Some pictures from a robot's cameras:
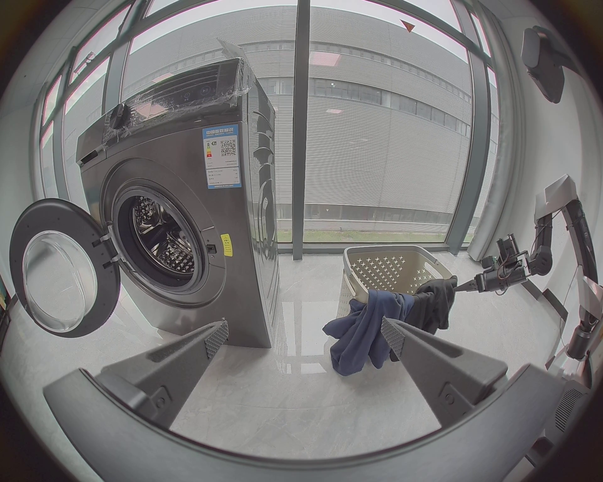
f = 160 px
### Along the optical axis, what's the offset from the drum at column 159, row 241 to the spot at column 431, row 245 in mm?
About 709 millimeters.

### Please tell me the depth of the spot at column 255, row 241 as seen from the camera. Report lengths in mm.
About 356 millimeters.

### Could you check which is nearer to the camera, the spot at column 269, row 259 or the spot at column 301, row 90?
The spot at column 269, row 259.

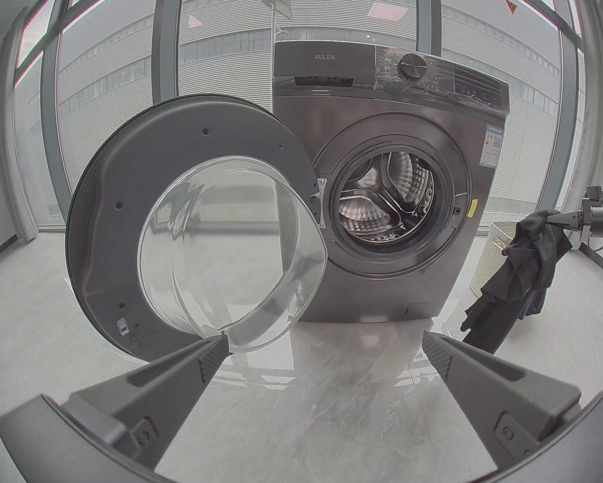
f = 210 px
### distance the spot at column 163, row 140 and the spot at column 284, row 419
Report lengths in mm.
About 665 millimeters.

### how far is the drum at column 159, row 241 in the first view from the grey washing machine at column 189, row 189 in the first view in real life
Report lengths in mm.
About 504 millimeters.

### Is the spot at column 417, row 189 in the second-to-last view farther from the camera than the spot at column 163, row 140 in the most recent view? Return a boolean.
True

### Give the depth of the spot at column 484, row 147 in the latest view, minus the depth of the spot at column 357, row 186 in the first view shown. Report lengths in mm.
-701 millimeters.

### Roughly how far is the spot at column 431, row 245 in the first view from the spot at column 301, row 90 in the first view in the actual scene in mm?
About 1608 millimeters.

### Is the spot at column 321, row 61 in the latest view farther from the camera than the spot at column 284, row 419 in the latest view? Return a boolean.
False

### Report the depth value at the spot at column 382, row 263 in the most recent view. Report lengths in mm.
About 580 millimeters.

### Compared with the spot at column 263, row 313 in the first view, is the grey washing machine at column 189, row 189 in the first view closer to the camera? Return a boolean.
True

